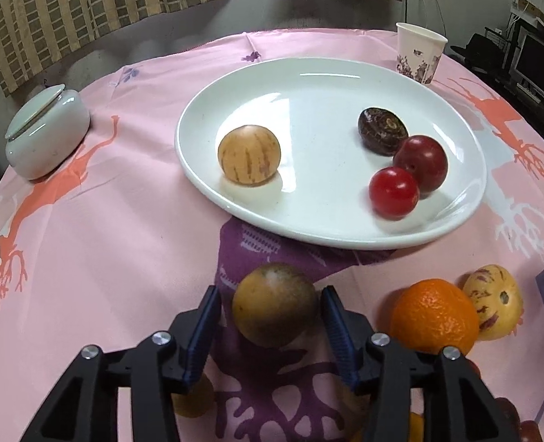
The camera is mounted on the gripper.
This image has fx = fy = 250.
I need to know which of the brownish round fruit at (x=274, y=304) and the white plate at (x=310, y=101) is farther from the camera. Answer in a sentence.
Of the brownish round fruit at (x=274, y=304) and the white plate at (x=310, y=101), the camera is farther from the white plate.
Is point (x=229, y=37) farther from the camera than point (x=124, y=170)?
Yes
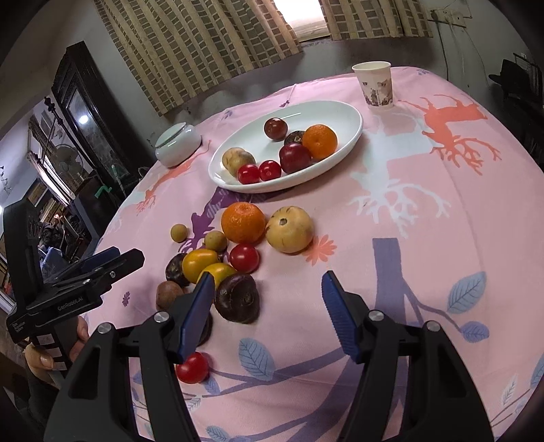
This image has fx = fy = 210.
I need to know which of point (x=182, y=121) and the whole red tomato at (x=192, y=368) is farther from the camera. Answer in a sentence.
Of point (x=182, y=121) and the whole red tomato at (x=192, y=368), the camera is farther from point (x=182, y=121).
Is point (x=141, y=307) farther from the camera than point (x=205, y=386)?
Yes
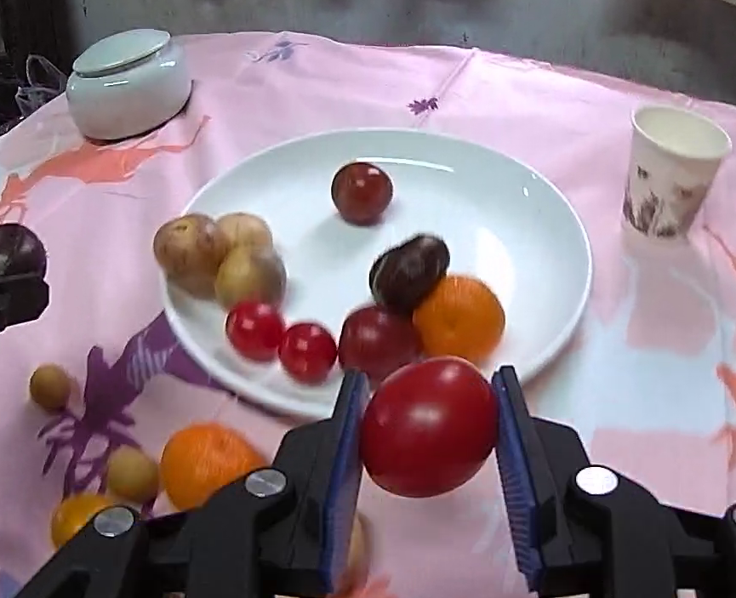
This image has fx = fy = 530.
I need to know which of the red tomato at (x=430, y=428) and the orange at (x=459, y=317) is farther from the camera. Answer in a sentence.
Of the red tomato at (x=430, y=428) and the orange at (x=459, y=317), the camera is farther from the orange.
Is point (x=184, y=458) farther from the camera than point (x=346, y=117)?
No
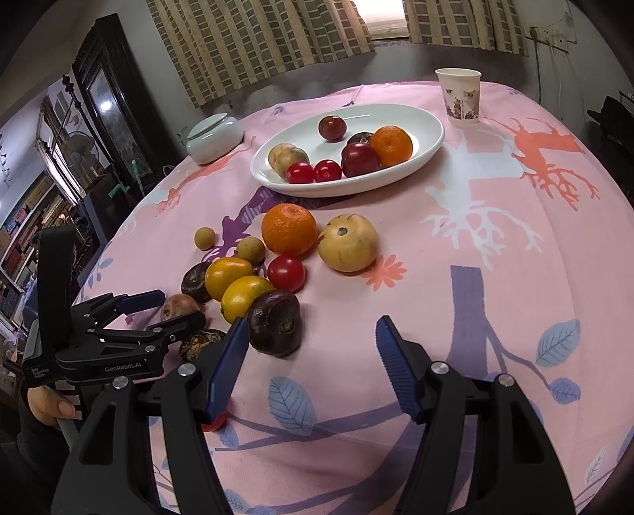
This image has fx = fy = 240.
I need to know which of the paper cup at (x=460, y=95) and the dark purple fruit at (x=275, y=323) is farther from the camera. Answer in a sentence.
Of the paper cup at (x=460, y=95) and the dark purple fruit at (x=275, y=323), the camera is farther from the paper cup.
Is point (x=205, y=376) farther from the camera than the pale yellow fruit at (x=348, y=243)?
No
